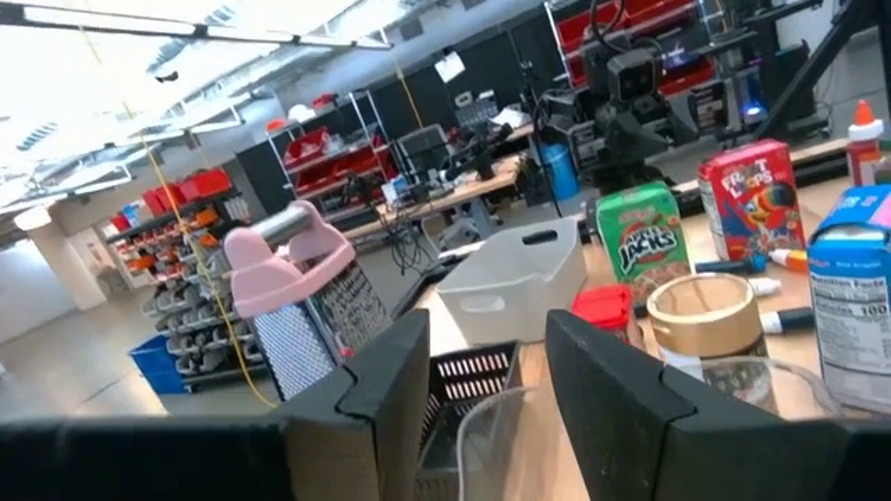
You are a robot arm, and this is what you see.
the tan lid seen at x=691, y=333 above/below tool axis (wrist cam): 7.3 cm down.
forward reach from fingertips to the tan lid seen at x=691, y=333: 12.7 cm.
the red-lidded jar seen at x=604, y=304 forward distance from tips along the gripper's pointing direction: 23.5 cm.
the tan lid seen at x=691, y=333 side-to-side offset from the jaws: 12.6 cm right.
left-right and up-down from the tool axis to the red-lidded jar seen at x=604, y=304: 11.6 cm right and 10.8 cm down.
